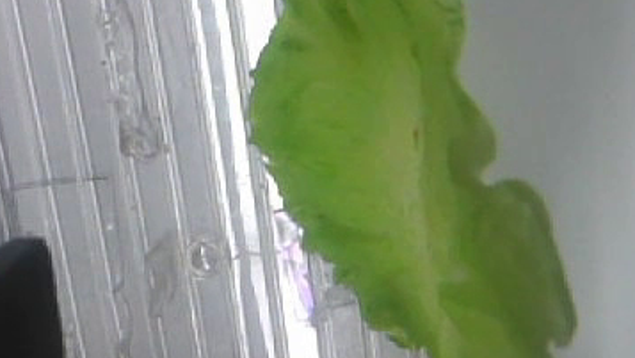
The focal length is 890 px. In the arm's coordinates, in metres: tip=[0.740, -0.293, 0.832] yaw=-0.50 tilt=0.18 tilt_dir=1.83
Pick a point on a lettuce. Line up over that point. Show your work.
Lettuce: pixel (392, 198)
Spot straight below the gripper: (382, 124)
Error right in the image ≈ 0.002 m
Error up in the image ≈ -0.017 m
Image right, in the arm's axes = (cos(yaw), sin(yaw)) = (cos(-0.50), sin(-0.50)) = (0.878, -0.479)
Image up, in the arm's axes = (-sin(yaw), cos(yaw)) = (0.479, 0.878)
Move = error right * image right + error up * image up = 0.002 * (0.878, -0.479) + (-0.017) * (0.479, 0.878) = (-0.006, -0.016) m
Target = tip + move = (0.740, -0.293) + (-0.006, -0.016) = (0.734, -0.309) m
Distance to move = sqrt((-0.006)^2 + (-0.016)^2) = 0.017 m
Already lined up (within 0.02 m)? 0.017 < 0.02, so yes
